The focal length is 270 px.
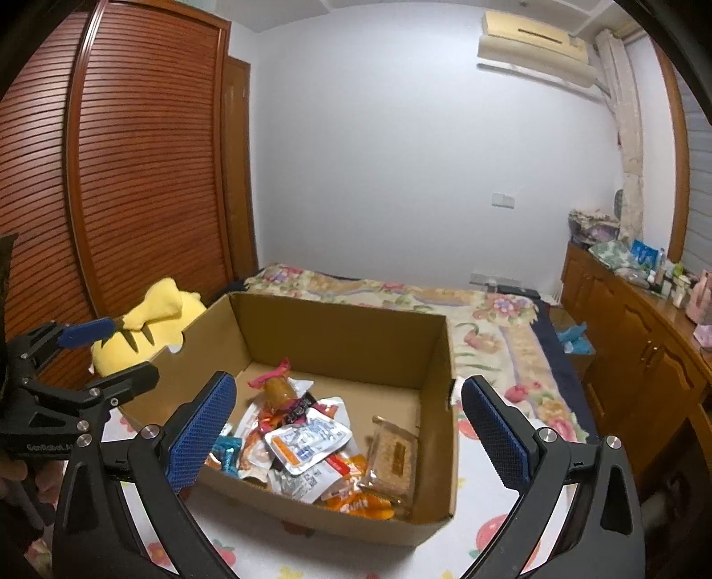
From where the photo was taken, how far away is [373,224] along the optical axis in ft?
6.460

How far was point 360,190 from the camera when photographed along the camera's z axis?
188.2 centimetres

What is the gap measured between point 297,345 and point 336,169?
1777 mm

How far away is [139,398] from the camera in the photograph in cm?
21.0

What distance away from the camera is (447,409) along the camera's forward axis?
0.208m

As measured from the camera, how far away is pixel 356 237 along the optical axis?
2.053 m

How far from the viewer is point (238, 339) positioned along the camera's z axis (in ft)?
1.280

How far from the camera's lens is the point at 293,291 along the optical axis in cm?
124.6

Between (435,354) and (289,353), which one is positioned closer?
(435,354)

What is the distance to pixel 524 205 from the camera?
1.562 metres

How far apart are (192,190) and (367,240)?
1.354m

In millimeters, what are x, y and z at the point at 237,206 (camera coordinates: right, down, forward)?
(-871, -683, 1941)

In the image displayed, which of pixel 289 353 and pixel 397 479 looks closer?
pixel 397 479

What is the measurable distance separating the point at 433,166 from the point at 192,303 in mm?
1668

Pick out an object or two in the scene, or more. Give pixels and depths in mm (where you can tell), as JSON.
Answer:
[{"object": "clear cracker pack", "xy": [394, 459]}, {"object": "floral bedspread", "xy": [490, 321], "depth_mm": 1041}, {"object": "white pouch", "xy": [307, 441], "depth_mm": 256}]

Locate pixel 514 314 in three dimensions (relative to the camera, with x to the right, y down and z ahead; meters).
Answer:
(0.739, 0.091, 1.064)

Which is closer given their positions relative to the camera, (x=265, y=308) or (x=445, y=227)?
(x=265, y=308)

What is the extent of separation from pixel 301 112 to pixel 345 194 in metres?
0.746
